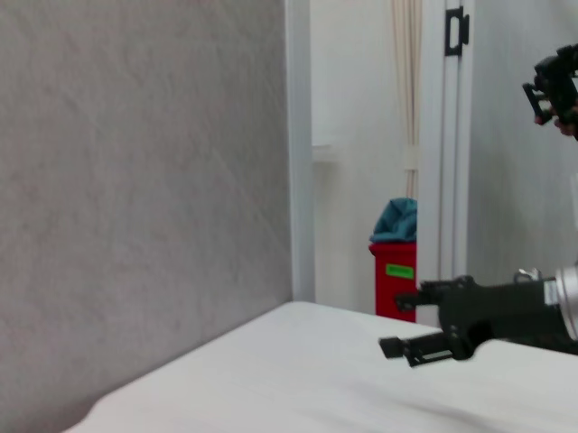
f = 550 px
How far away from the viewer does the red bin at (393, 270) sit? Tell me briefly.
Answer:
From where the picture was taken, the red bin at (393, 270) is about 61.8 inches away.
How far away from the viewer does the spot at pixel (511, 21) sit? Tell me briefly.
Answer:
From where the picture was taken, the spot at pixel (511, 21) is about 51.2 inches away.
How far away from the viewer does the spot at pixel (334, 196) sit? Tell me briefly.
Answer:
From where the picture was taken, the spot at pixel (334, 196) is about 82.8 inches away.
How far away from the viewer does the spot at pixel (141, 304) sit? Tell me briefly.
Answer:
From where the picture was taken, the spot at pixel (141, 304) is about 25.6 inches away.
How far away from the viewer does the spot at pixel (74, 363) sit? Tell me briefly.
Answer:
From where the picture was taken, the spot at pixel (74, 363) is about 23.6 inches away.
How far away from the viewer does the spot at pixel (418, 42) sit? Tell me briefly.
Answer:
From where the picture was taken, the spot at pixel (418, 42) is about 70.3 inches away.
